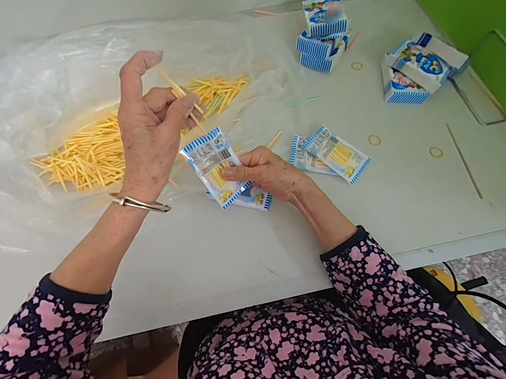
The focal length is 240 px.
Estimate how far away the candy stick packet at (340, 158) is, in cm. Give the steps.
Edge pixels: (311, 135), (362, 172)
Physical size ≈ 10.9 cm
Size in pixels = √((362 - 311)² + (172 - 135)²) = 63 px
Depth = focal length × physical size / size in pixels = 240 × 10.9 / 63 = 41.5 cm
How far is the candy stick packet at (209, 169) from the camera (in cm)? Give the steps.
Edge pixels: (198, 137), (240, 194)
Physical size ≈ 9.9 cm
Size in pixels = √((240 - 198)² + (194 - 137)²) = 71 px
Depth = focal length × physical size / size in pixels = 240 × 9.9 / 71 = 33.5 cm
